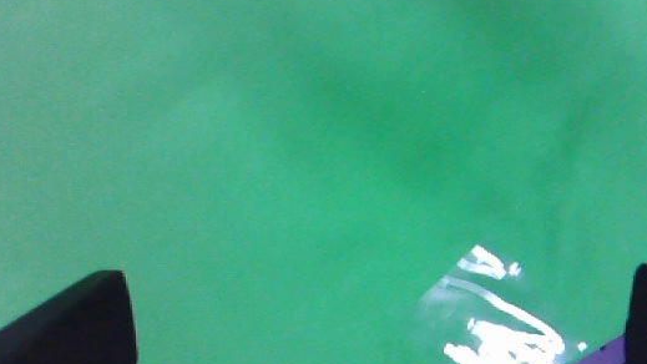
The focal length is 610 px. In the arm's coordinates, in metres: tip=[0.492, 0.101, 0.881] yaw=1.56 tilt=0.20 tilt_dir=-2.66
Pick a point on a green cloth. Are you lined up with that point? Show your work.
Green cloth: at (274, 96)
Spot straight below the gripper: (411, 153)
Offset right in the picture ~ -0.064 m
Offset up in the picture ~ 0.025 m
Picture right, in the arm's axes = (cos(yaw), sin(yaw)) = (cos(1.56), sin(1.56)) = (0.011, 1.000)
Picture up, in the arm's axes = (-sin(yaw), cos(yaw)) = (-1.000, 0.011)
Move = offset right * picture right + offset up * picture up = -0.064 * (0.011, 1.000) + 0.025 * (-1.000, 0.011) = (-0.026, -0.064) m
Goal = tip + move = (0.492, 0.101) + (-0.026, -0.064) = (0.466, 0.037) m
Distance to move = sqrt((-0.026)**2 + (-0.064)**2) = 0.069 m
Lined up (within 0.02 m)? 0.069 >= 0.02, so no
